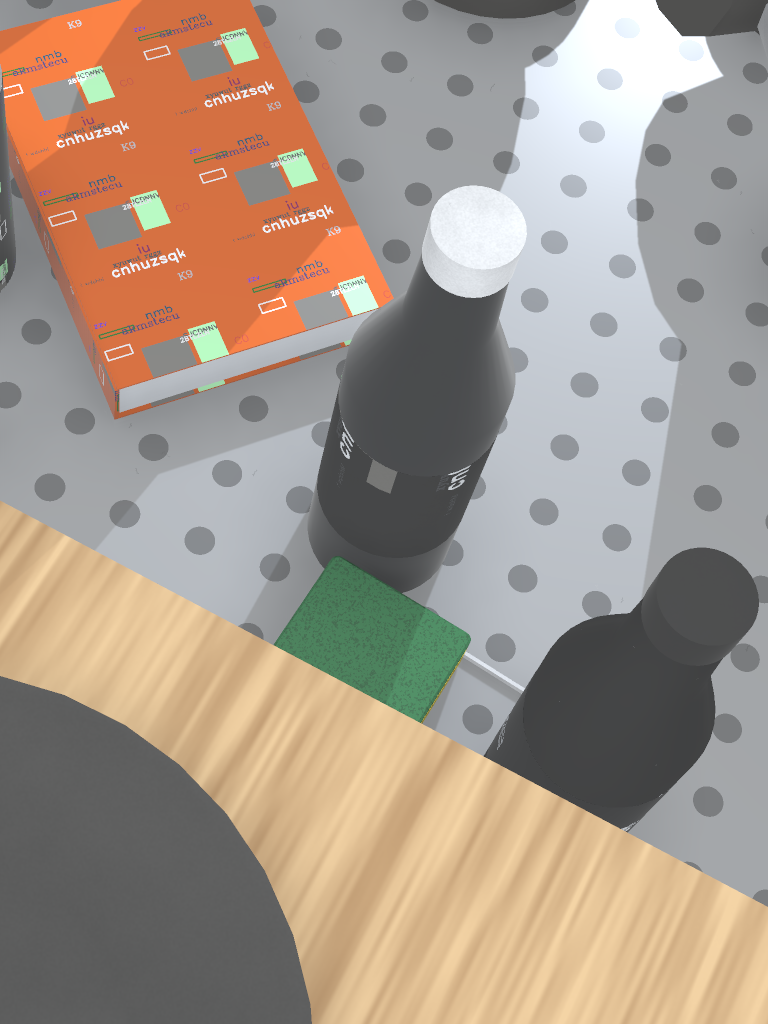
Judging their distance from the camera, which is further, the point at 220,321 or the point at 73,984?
the point at 220,321

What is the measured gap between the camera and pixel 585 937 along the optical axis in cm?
42.9

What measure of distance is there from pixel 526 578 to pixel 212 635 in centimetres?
36.0

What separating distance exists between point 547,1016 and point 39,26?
22.11 inches

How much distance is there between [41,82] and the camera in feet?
2.715

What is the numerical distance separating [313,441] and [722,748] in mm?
211

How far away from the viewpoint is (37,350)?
31.69 inches

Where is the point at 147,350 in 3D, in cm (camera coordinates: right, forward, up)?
(-9.7, 78.1, 6.6)

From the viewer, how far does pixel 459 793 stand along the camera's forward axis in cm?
43.9

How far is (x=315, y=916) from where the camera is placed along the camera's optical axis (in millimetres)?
423

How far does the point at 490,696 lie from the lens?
769 millimetres

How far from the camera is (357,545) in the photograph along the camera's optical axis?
0.742 m

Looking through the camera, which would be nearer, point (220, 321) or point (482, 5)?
point (220, 321)

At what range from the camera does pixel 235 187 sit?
2.687ft

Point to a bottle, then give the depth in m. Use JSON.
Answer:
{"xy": [422, 399], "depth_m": 0.640}

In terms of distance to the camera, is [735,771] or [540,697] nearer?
[540,697]

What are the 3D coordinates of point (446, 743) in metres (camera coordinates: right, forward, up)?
(0.014, 0.443, -0.054)

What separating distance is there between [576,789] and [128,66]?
0.395m
